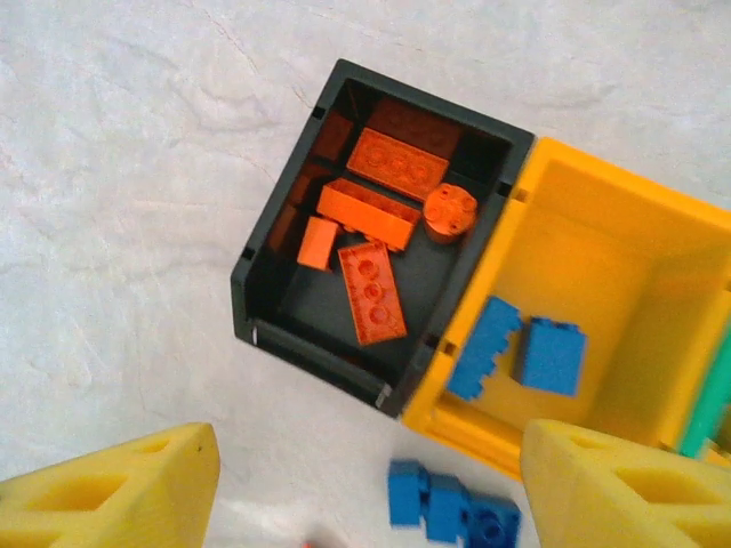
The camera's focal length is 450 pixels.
fingertips to the small orange-red studded plastic brick seen at <367, 265> along approach axis - 0.205m
the blue brick seen at <552, 347> fingertip range - 0.208m
depth of the orange brick seen at <386, 222> - 0.287m
lateral move to align with the orange brick seen at <386, 222> - 0.014m to the right
